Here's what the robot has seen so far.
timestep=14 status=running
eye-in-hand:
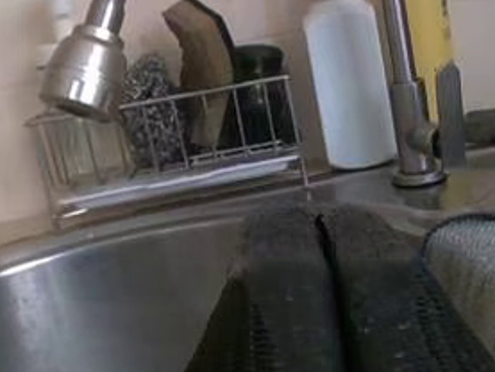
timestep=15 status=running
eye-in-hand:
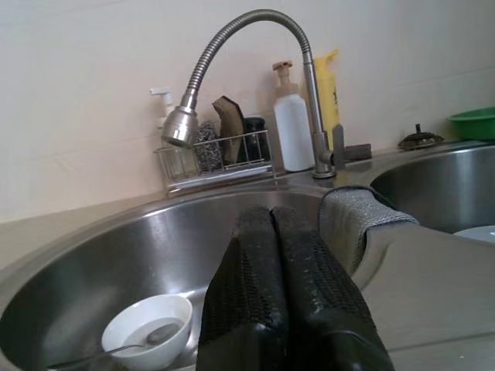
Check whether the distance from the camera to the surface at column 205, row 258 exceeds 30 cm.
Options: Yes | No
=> Yes
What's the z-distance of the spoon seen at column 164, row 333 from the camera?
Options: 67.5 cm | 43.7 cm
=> 43.7 cm
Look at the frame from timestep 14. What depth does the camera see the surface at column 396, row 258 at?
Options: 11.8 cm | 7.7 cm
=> 7.7 cm
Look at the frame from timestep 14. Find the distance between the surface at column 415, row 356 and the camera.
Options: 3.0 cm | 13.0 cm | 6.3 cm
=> 6.3 cm
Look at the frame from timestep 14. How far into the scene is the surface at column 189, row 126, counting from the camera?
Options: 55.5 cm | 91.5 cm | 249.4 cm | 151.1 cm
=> 55.5 cm
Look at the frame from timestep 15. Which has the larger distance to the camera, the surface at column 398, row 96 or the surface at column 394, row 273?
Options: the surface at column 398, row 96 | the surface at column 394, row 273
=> the surface at column 398, row 96
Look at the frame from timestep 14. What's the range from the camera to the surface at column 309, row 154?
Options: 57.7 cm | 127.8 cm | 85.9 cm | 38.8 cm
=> 57.7 cm
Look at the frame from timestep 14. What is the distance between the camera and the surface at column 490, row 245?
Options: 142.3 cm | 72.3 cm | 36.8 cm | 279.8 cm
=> 36.8 cm
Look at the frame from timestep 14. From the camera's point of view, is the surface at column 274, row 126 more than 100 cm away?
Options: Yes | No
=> No
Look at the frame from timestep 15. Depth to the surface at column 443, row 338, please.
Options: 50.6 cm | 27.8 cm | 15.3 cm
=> 15.3 cm
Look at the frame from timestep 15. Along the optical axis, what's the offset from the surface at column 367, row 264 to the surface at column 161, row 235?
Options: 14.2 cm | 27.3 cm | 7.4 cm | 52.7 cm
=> 27.3 cm
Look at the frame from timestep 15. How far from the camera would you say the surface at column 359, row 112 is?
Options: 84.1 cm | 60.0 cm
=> 60.0 cm
